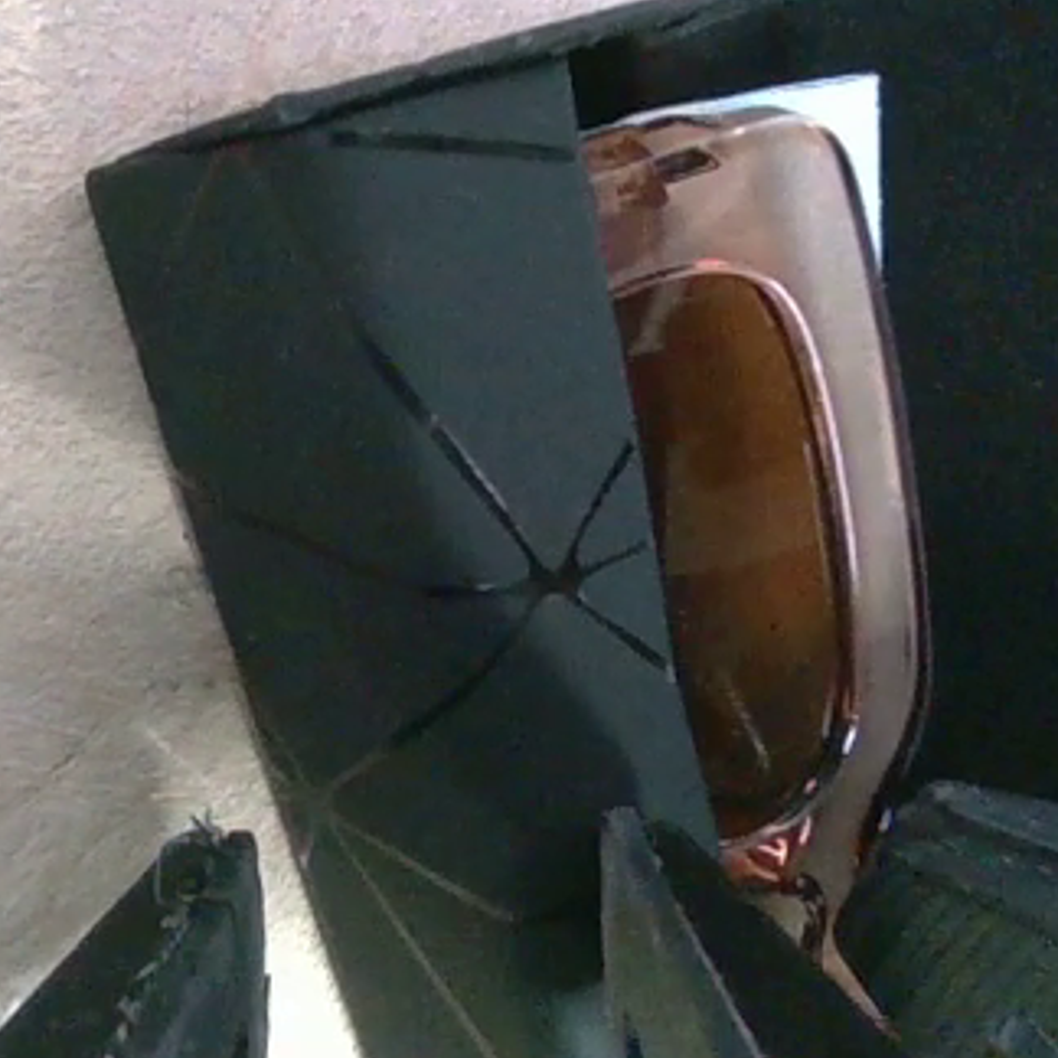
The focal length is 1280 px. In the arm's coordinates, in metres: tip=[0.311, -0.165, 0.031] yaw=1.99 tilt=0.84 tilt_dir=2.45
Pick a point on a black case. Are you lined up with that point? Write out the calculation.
Black case: at (357, 275)
Going straight down, the gripper lands at: (427, 896)
Offset right in the picture ~ -0.010 m
Offset up in the picture ~ 0.046 m
Picture right, in the arm's axes = (cos(yaw), sin(yaw)) = (cos(1.99), sin(1.99)) = (-0.407, 0.913)
Picture up, in the arm's axes = (-sin(yaw), cos(yaw)) = (-0.913, -0.407)
Move = offset right * picture right + offset up * picture up = -0.010 * (-0.407, 0.913) + 0.046 * (-0.913, -0.407) = (-0.038, -0.028) m
New position = tip + move = (0.311, -0.165) + (-0.038, -0.028) = (0.273, -0.193) m
Distance to move = sqrt((-0.038)**2 + (-0.028)**2) = 0.047 m
Lined up (within 0.02 m)? 0.047 >= 0.02, so no
